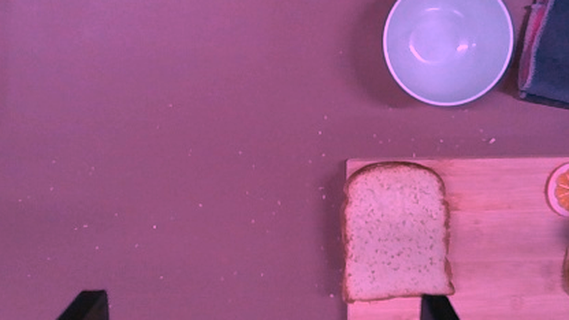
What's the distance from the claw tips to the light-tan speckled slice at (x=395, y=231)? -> Around 38.6 cm, I'd say.
